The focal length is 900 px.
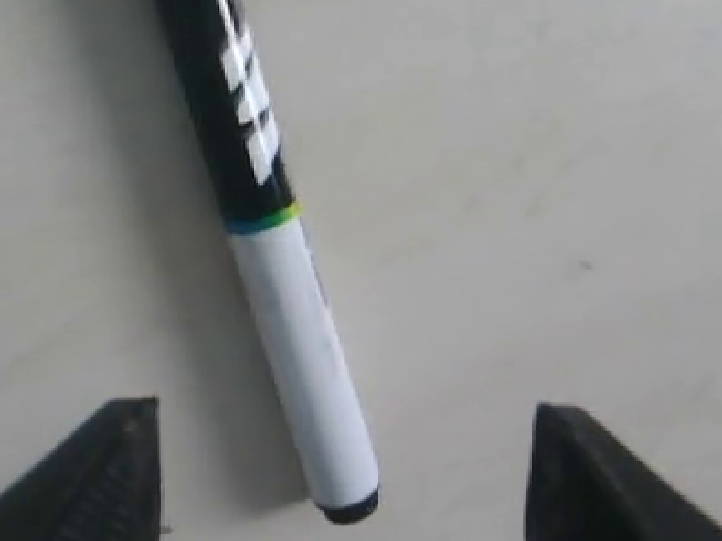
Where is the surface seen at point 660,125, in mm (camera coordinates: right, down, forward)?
(67, -33, 202)

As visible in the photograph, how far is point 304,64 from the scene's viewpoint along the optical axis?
0.17m

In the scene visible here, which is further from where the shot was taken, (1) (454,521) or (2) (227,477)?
(1) (454,521)

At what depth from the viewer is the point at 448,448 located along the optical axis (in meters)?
0.21

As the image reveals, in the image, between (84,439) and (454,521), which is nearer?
(84,439)

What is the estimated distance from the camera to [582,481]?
0.327ft

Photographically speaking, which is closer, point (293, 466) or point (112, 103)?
point (112, 103)

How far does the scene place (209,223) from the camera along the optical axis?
17.5 centimetres

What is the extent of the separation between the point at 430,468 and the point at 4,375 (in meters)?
0.10

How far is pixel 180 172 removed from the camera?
0.17m

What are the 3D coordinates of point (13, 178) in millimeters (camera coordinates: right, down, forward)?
(-63, -17, 161)

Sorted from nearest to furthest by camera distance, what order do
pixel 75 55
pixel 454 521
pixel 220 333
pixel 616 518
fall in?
pixel 616 518
pixel 75 55
pixel 220 333
pixel 454 521

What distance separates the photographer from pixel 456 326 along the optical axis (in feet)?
0.66

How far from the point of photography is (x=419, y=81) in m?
0.18

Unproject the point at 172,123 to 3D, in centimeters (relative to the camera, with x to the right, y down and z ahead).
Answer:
(-3.5, -2.8, 16.7)

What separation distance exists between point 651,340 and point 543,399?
0.03 metres

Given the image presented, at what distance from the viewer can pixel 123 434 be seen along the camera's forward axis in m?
0.10

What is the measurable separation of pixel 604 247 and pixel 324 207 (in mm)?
68

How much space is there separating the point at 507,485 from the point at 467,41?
0.11 metres

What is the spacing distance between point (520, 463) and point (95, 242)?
113mm

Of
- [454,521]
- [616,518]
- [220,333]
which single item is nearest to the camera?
[616,518]

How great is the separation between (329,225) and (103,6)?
0.198 ft

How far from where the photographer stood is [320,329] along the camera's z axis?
179mm
